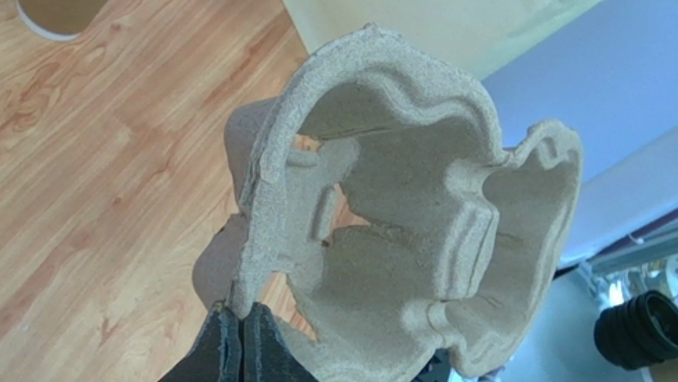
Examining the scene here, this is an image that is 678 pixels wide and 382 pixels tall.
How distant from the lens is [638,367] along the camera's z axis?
87.3cm

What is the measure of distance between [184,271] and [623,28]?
56.3 centimetres

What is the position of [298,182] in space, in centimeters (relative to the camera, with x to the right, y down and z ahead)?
(-1.3, -0.2, 18.7)

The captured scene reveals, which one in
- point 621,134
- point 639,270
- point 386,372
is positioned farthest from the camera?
point 639,270

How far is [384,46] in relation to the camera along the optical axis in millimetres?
149

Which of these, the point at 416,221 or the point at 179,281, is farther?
the point at 179,281

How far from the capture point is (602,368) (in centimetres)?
86.8

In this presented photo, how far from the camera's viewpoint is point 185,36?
0.62m

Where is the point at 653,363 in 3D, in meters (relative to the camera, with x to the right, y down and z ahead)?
(0.415, 0.233, 0.853)

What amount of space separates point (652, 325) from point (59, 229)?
73.9 cm

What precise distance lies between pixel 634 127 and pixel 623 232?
1.066 feet

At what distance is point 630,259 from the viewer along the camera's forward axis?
36.84 inches

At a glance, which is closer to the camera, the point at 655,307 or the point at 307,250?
the point at 307,250

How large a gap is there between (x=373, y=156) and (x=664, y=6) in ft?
2.08

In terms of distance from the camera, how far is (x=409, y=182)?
0.663 ft

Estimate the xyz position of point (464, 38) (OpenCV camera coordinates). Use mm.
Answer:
(116, -145, 616)

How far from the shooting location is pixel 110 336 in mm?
434

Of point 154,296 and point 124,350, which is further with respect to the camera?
point 154,296

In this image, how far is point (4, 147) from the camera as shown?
1.443 feet

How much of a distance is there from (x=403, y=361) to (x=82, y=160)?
1.239 ft

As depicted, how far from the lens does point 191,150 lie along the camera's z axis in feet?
1.84

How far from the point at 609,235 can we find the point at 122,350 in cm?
41.5

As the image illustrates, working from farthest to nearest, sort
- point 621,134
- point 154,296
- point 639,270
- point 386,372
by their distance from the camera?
point 639,270
point 621,134
point 154,296
point 386,372
